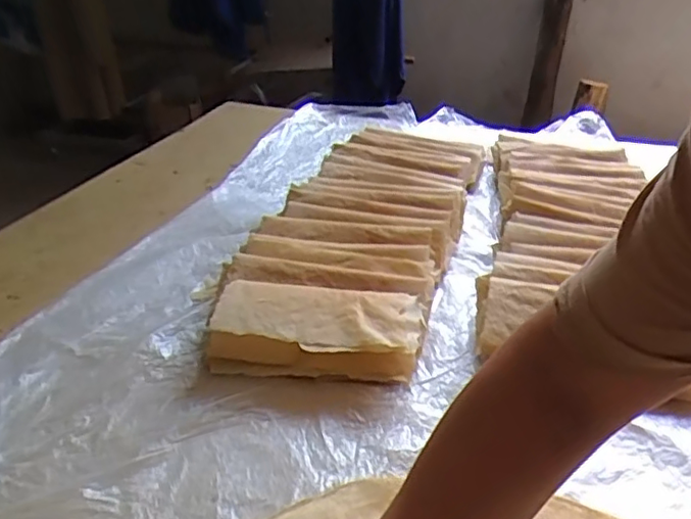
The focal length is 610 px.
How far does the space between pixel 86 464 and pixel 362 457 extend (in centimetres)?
28.0

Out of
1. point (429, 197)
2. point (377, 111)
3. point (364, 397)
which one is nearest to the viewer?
point (364, 397)

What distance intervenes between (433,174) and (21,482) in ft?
2.847

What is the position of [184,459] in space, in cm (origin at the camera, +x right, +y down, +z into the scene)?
(-16.5, 20.4, 62.8)

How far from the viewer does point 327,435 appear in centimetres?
65.8

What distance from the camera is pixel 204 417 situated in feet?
2.206

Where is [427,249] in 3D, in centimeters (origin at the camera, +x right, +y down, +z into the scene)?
(12.3, -1.5, 92.8)

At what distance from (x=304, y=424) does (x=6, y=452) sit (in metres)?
0.303

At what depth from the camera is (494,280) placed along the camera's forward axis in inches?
31.82

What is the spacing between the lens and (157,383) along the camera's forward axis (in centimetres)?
72.7

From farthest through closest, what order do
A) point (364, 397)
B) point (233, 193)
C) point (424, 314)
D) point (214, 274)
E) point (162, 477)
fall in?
point (233, 193), point (214, 274), point (424, 314), point (364, 397), point (162, 477)

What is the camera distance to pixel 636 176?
1173 mm

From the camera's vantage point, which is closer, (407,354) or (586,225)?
(407,354)

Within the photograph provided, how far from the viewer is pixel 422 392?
72.2cm

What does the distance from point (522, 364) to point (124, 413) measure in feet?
1.592

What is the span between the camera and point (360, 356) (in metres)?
0.712

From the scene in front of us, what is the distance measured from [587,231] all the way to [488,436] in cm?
68.9

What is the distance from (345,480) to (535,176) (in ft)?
2.462

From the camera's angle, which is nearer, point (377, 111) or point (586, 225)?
point (586, 225)

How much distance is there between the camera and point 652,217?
31.3cm

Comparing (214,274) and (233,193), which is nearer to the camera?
(214,274)

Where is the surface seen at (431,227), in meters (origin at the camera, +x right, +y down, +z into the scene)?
(0.135, -0.051, 0.969)

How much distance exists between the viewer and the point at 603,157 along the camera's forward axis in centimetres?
128.7
